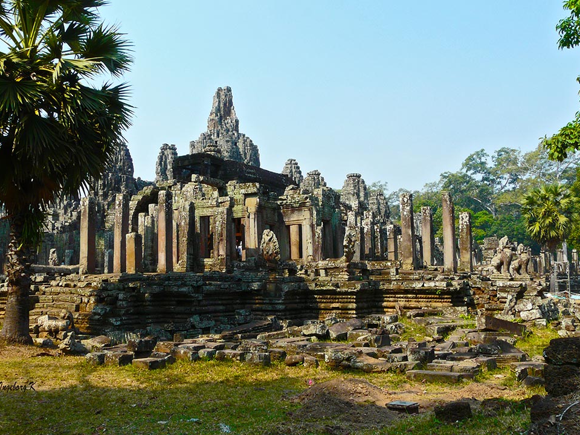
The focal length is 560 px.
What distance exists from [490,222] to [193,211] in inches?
1928

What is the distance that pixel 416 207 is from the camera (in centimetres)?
6467

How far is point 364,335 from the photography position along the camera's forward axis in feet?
36.2

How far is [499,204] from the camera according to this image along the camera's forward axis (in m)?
69.7

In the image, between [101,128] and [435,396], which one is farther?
[101,128]

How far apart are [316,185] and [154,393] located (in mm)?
32356

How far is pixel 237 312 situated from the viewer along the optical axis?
14834mm

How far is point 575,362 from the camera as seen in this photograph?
17.1 ft

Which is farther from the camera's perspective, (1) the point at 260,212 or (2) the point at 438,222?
(2) the point at 438,222

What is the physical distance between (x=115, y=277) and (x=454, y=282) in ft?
29.4

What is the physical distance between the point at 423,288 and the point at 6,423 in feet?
38.2

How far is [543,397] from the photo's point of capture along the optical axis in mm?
4817

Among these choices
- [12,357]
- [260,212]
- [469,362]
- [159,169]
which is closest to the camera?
[469,362]

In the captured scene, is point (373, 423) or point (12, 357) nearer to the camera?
point (373, 423)

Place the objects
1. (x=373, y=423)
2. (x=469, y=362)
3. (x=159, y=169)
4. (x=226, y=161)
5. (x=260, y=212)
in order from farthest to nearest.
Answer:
(x=159, y=169), (x=226, y=161), (x=260, y=212), (x=469, y=362), (x=373, y=423)

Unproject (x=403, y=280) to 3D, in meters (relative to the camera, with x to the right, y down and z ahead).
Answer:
(3.31, 1.82, 16.25)

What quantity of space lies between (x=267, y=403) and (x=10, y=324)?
21.2 feet

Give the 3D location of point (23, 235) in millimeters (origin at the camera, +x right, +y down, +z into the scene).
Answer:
(-5070, 350, 10819)

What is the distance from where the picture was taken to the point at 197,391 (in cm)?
728

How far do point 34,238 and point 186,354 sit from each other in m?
4.16

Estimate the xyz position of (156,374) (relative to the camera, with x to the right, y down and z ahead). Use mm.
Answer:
(-1960, 2306, 8291)

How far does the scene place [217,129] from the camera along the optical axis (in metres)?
57.5

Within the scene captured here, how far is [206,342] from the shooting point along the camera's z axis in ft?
34.5
